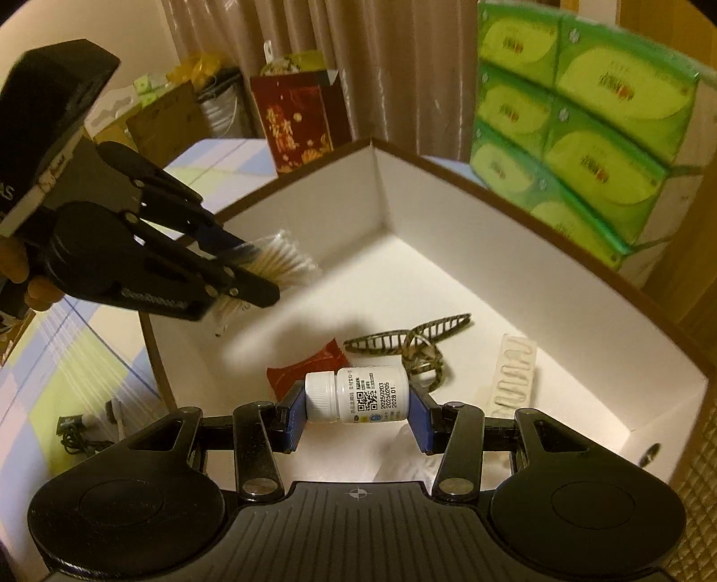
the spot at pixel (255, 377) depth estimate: 28.3 cm
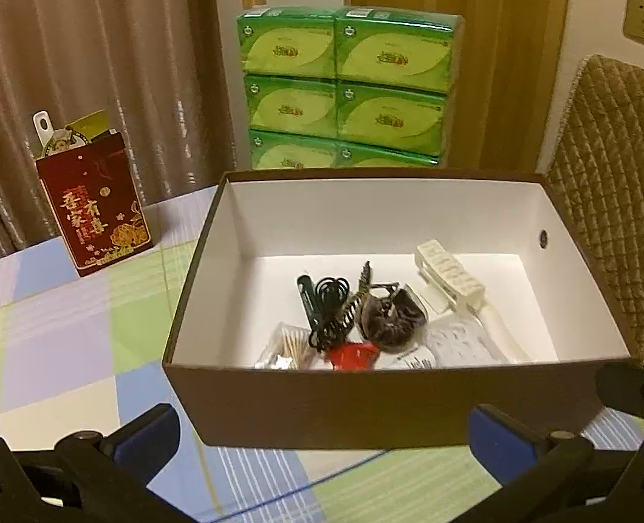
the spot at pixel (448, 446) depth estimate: 34.9 cm
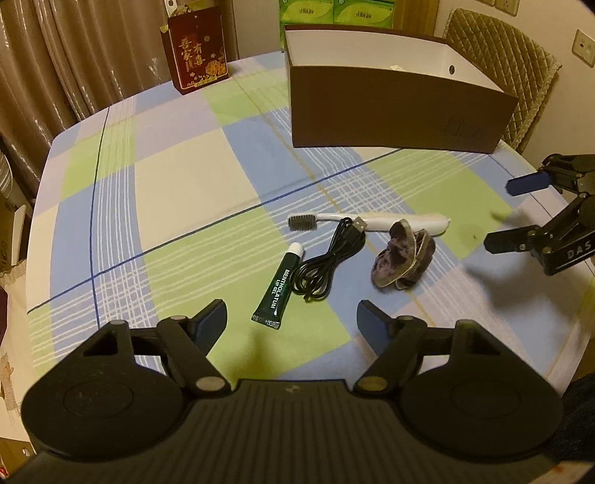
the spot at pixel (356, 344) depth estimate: 21.9 cm
